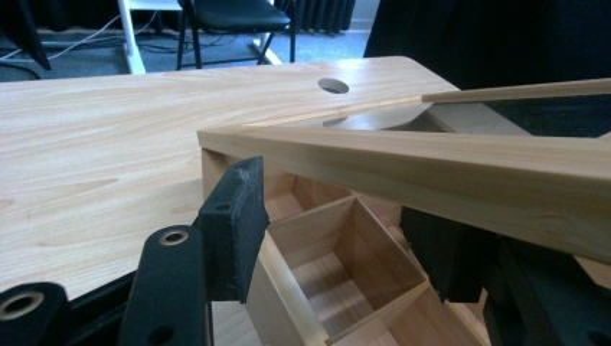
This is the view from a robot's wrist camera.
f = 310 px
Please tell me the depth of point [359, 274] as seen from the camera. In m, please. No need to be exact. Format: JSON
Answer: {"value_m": 0.23}
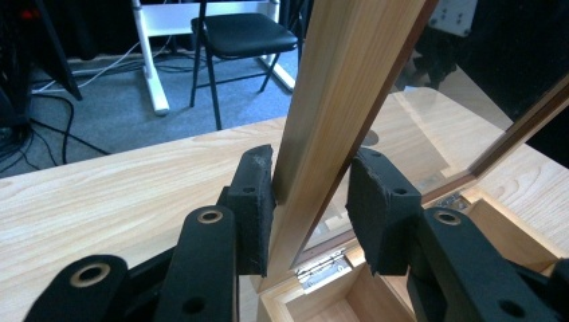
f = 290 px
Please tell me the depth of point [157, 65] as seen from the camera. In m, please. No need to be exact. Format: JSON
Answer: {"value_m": 1.75}
